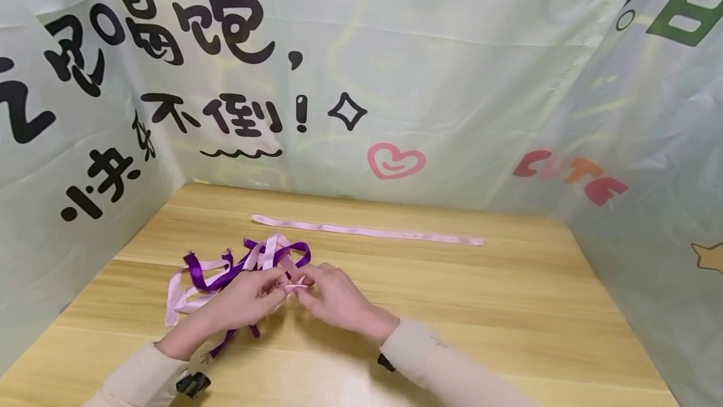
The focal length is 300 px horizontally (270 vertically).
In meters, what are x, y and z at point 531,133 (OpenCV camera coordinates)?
(0.328, -0.150, 0.568)

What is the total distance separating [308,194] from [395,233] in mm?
251

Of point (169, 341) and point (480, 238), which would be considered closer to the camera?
point (169, 341)

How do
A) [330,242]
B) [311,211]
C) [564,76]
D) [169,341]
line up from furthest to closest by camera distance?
1. [311,211]
2. [330,242]
3. [564,76]
4. [169,341]

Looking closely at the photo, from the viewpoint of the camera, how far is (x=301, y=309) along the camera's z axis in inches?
21.38

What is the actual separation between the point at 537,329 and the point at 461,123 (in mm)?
428

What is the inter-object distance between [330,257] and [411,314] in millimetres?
197

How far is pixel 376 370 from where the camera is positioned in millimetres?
481

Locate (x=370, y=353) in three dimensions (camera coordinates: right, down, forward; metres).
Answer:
(0.015, 0.272, 0.499)

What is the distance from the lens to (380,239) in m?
0.674

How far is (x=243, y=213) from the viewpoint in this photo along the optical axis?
0.705 m

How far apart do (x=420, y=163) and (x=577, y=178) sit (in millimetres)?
353

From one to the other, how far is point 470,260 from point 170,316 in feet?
1.884

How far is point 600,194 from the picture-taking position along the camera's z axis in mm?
635

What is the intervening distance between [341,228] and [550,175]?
48.9cm

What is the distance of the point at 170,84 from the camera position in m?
0.553

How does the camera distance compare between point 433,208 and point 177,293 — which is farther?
point 433,208

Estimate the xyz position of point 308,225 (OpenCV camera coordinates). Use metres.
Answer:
(-0.122, 0.056, 0.697)

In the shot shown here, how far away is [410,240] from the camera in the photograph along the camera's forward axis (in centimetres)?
67.8

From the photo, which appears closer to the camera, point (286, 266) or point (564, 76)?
point (564, 76)

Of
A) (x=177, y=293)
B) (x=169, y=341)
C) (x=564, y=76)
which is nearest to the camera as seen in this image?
(x=169, y=341)

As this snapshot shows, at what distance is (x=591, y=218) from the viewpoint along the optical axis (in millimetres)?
679

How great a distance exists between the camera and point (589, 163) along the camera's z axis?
0.610 m
